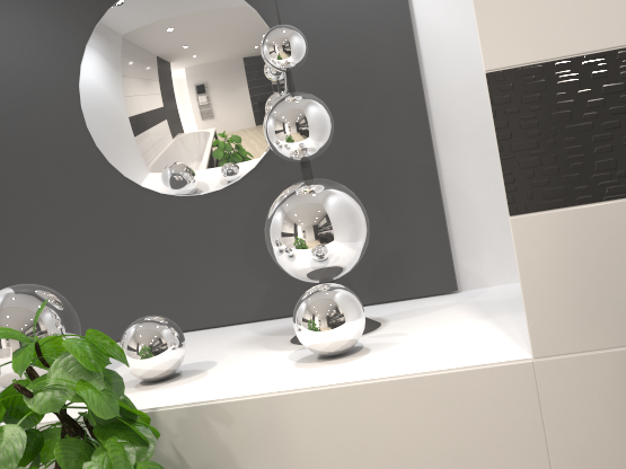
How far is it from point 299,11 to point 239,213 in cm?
59

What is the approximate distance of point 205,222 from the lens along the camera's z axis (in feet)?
9.53

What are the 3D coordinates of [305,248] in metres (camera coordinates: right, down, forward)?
(-0.02, 0.03, 2.39)

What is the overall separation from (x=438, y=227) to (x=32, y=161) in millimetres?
1212

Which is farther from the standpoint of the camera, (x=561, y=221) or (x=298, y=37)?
(x=298, y=37)

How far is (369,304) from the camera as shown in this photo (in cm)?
284

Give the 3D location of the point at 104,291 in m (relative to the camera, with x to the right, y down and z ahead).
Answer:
(-0.61, 0.17, 3.01)

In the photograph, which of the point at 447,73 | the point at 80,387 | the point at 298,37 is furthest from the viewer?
the point at 447,73

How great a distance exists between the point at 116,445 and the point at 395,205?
119 centimetres

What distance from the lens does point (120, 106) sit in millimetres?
2877

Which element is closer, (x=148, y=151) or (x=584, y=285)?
(x=584, y=285)

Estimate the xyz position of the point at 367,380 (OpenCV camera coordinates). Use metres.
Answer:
(0.11, 0.29, 2.00)

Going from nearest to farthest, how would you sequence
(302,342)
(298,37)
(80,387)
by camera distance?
(80,387), (302,342), (298,37)

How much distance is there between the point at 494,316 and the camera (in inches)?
93.1

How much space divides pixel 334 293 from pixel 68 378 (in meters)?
0.62

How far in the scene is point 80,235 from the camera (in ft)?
9.84

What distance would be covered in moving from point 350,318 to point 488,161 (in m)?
0.76

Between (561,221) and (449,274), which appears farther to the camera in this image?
(449,274)

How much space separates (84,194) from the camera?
2981mm

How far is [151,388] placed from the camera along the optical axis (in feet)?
7.56

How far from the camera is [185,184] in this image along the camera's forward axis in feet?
9.47

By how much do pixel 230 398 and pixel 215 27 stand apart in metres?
1.16

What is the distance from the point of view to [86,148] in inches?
116
